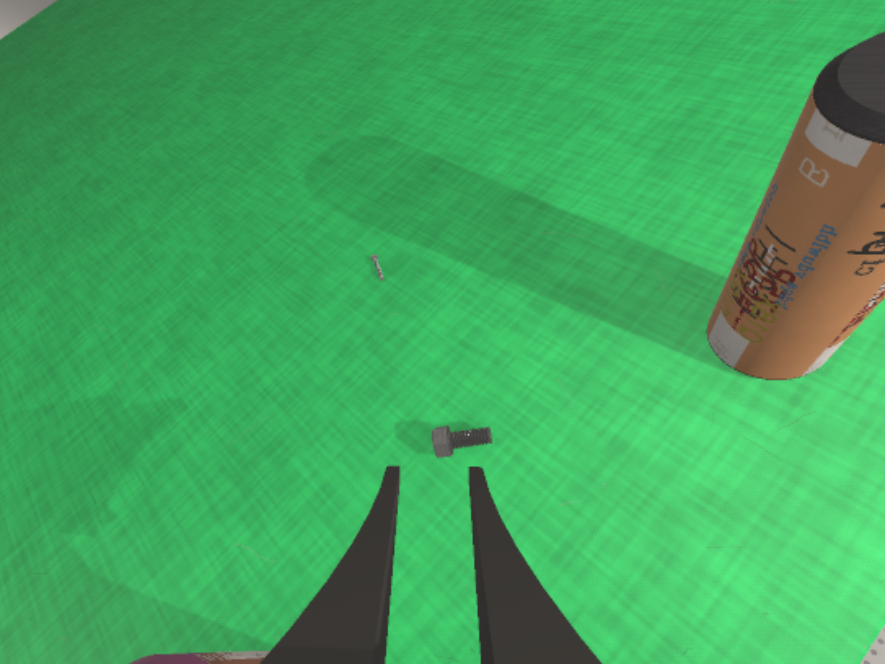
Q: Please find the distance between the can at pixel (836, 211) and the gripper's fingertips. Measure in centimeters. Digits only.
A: 15.1
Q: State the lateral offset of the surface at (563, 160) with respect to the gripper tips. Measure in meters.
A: 0.093 right
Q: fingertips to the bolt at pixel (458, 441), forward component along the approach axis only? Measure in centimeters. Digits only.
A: 8.7
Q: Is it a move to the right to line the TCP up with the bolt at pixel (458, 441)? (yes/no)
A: Yes
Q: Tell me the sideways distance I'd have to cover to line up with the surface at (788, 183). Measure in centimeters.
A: 11.8 right
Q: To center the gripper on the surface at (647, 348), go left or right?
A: right
